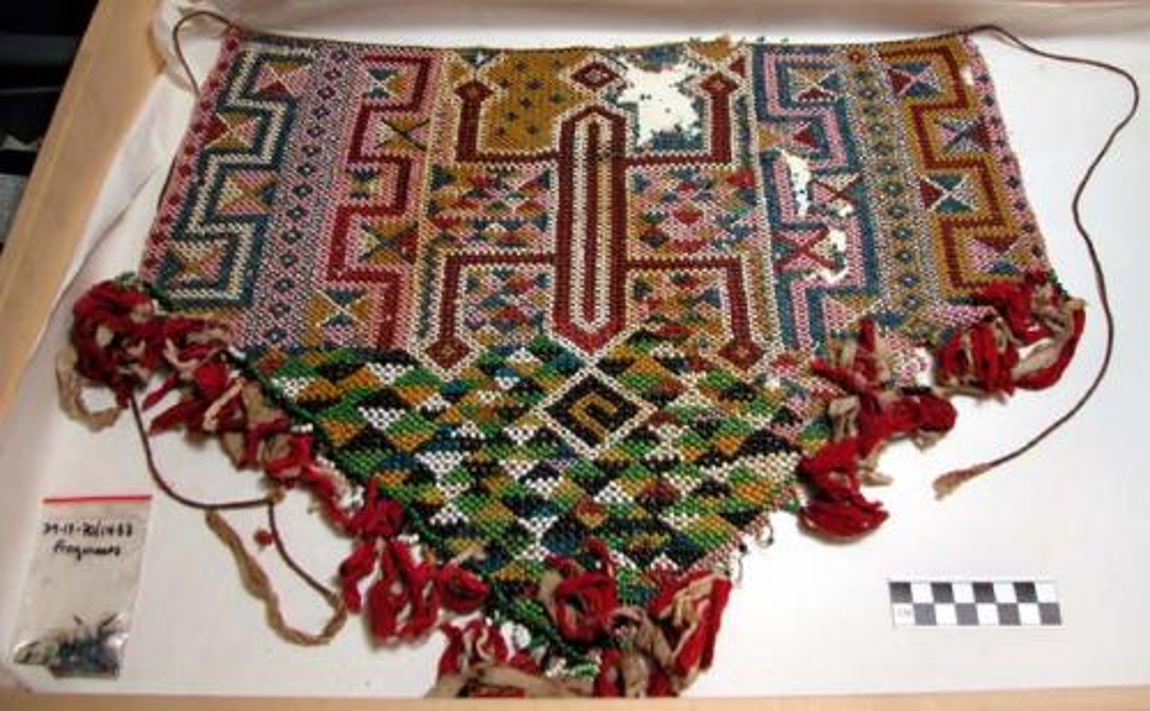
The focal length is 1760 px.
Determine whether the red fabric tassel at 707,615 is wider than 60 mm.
Nope
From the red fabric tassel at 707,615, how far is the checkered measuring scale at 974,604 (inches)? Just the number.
5.2
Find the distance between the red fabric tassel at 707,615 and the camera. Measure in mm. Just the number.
837
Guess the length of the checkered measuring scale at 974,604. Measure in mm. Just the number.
82
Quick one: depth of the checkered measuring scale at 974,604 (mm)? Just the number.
855
